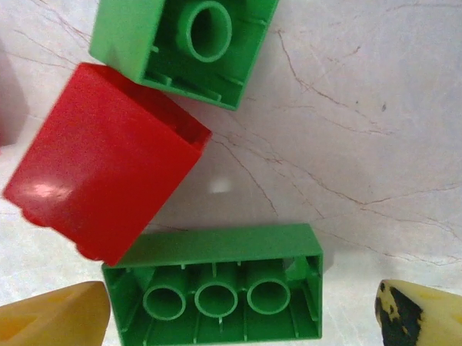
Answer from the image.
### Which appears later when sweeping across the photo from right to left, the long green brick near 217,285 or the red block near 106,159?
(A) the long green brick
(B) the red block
B

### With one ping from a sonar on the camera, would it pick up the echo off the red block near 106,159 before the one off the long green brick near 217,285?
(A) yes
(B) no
A

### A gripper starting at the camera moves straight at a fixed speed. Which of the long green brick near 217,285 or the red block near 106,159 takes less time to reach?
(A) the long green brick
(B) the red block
B

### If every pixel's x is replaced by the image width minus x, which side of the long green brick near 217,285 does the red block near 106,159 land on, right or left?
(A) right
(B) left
A

